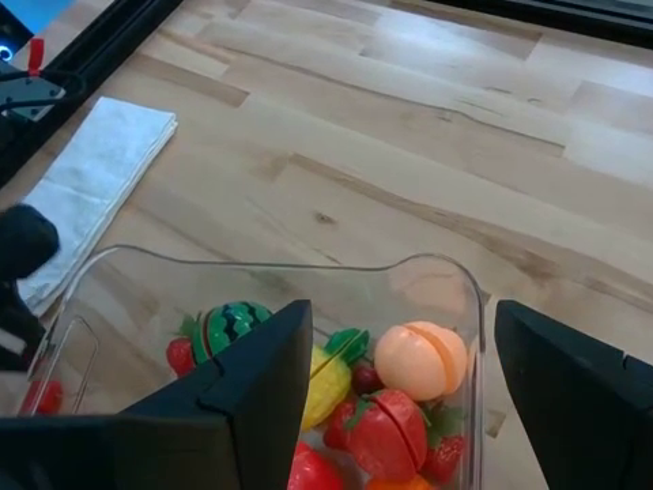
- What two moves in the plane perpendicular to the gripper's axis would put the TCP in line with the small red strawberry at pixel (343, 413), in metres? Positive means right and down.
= [-0.030, 0.142]
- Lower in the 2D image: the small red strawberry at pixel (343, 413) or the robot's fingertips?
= the small red strawberry at pixel (343, 413)
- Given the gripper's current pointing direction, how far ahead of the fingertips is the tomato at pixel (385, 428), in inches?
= 3.9
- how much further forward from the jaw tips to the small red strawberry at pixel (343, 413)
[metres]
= 0.128
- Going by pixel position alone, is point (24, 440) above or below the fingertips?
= below
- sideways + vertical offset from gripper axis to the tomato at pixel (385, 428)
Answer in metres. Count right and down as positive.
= [-0.004, 0.128]
